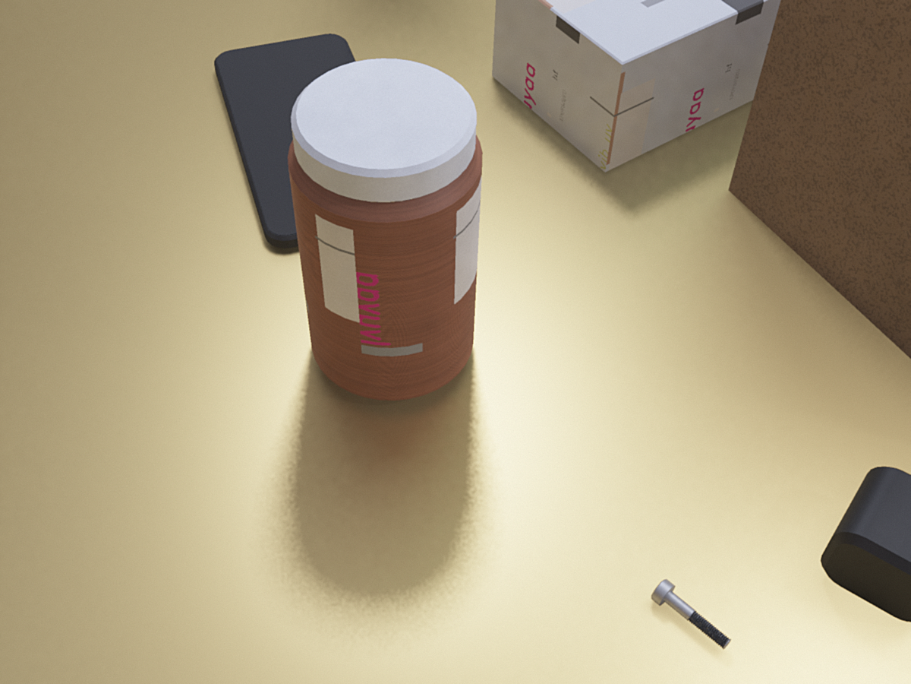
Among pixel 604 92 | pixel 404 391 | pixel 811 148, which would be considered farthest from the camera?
pixel 604 92

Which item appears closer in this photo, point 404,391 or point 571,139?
point 404,391

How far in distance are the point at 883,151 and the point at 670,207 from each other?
0.12 metres

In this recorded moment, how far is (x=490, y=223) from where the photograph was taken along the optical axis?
1.771 feet

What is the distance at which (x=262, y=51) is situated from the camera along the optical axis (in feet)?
2.01

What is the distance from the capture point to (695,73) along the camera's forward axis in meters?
0.56

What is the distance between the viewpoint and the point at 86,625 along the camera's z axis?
40.1 cm

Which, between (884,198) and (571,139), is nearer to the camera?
(884,198)

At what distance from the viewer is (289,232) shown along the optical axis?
521mm

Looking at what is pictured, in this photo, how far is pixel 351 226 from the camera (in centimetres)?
38.7

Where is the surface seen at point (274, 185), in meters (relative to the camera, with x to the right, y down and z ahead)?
(-0.089, -0.077, 0.543)

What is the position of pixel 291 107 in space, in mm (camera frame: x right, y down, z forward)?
(-86, -123, 582)

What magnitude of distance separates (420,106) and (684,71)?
0.21m

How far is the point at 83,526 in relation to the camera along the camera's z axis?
1.402 ft

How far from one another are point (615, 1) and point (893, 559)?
0.986 ft

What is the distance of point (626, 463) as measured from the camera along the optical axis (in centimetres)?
45.1

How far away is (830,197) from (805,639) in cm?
20.0
